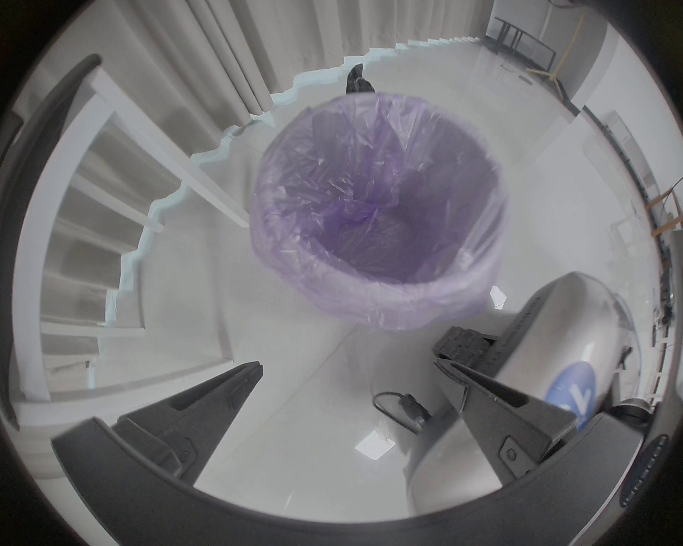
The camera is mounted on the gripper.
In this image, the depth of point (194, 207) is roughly 44.7cm.
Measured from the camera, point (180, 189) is 47.4cm away.
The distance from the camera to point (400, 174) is 22.9cm.
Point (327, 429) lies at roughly 30.1cm from the camera.
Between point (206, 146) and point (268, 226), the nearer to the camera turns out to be point (268, 226).
